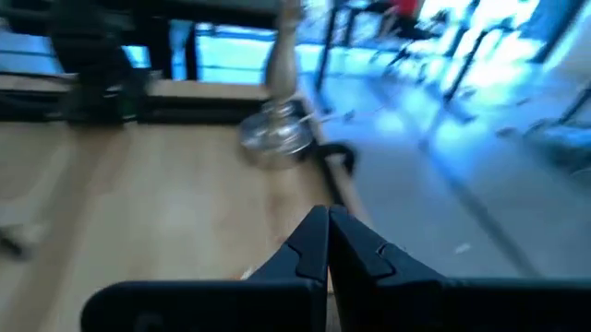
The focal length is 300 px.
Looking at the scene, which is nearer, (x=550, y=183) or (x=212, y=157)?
(x=212, y=157)

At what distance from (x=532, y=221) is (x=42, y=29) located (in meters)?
2.364

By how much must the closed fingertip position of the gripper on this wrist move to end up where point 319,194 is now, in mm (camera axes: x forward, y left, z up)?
(361, -17, -23)

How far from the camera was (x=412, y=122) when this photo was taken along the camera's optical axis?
2.519 metres

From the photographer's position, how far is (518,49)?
157.06 inches

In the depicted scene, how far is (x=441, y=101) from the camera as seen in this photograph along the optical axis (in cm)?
293.6

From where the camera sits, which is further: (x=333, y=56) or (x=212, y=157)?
(x=333, y=56)

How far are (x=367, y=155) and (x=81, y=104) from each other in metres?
1.752

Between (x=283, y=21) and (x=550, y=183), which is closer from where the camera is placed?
(x=283, y=21)

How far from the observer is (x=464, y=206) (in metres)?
1.811

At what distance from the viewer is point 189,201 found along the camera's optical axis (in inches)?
16.33

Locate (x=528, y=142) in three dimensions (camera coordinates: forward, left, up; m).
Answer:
(2.569, -1.946, 0.218)

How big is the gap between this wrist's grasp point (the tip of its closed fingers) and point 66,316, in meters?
0.316

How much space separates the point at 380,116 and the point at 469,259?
135.0 cm

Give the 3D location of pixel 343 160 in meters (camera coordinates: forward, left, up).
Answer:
(0.522, -0.072, 0.012)

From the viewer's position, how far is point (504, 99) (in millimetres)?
3255

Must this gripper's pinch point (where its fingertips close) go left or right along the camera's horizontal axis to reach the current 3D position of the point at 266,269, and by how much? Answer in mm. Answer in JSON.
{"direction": "left", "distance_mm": 18}

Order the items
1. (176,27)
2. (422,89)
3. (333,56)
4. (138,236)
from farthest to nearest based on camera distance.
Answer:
(333,56), (422,89), (176,27), (138,236)

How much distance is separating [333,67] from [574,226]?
7.680 ft

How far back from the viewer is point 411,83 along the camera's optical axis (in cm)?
316.6

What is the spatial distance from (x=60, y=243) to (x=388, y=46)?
368.7 centimetres

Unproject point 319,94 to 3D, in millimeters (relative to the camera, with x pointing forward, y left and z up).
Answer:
(2622, -154, 637)

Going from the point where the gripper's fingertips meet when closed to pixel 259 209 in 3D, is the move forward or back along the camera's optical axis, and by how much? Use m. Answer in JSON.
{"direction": "forward", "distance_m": 0.315}

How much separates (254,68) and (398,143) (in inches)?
56.81

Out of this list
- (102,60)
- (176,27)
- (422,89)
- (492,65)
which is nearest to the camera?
(102,60)

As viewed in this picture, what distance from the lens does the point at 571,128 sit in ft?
8.724

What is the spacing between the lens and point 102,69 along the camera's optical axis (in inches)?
18.63
